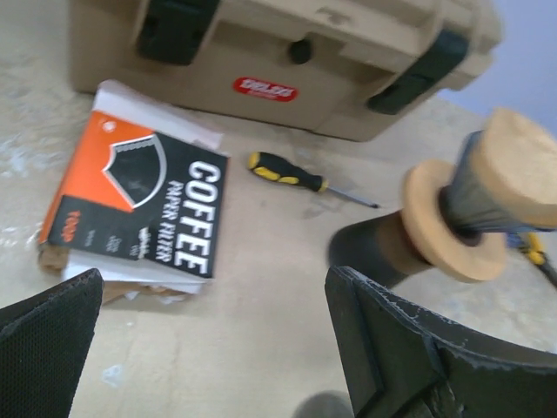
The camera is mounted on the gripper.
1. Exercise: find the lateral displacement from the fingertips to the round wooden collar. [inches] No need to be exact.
8 inches right
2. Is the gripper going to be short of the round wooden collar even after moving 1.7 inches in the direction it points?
Yes
